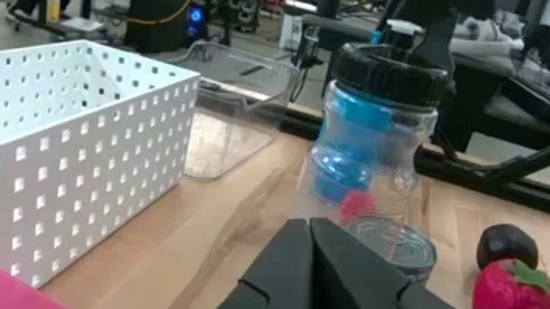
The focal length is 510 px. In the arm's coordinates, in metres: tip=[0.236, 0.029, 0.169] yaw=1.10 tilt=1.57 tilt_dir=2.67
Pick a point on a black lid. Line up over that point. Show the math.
Black lid: at (378, 72)
Spot straight below the gripper: below the image
Offset right in the image ≈ 0.052 m
Offset up in the image ≈ 0.180 m
Image right, in the arm's axes = (cos(yaw), sin(yaw)) = (cos(1.10), sin(1.10)) = (0.454, 0.891)
Image up, in the arm's axes = (-sin(yaw), cos(yaw)) = (-0.891, 0.454)
Move = offset right * image right + offset up * image up = 0.052 * (0.454, 0.891) + 0.180 * (-0.891, 0.454) = (-0.137, 0.128) m
Target = tip + move = (0.236, 0.029) + (-0.137, 0.128) = (0.099, 0.157) m
Length of the move = sqrt((-0.137)^2 + 0.128^2) = 0.187 m
Lined up before moving (within 0.02 m)? 0.187 >= 0.02, so no
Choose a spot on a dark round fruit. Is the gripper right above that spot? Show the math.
Dark round fruit: at (505, 243)
Spot straight below the gripper: below the image
Offset right in the image ≈ 0.254 m
Offset up in the image ≈ 0.322 m
Image right, in the arm's axes = (cos(yaw), sin(yaw)) = (cos(1.10), sin(1.10)) = (0.454, 0.891)
Image up, in the arm's axes = (-sin(yaw), cos(yaw)) = (-0.891, 0.454)
Move = offset right * image right + offset up * image up = 0.254 * (0.454, 0.891) + 0.322 * (-0.891, 0.454) = (-0.172, 0.373) m
Target = tip + move = (0.236, 0.029) + (-0.172, 0.373) = (0.064, 0.402) m
Length of the move = sqrt((-0.172)^2 + 0.373^2) = 0.411 m
Lined up (within 0.02 m)? 0.411 >= 0.02, so no
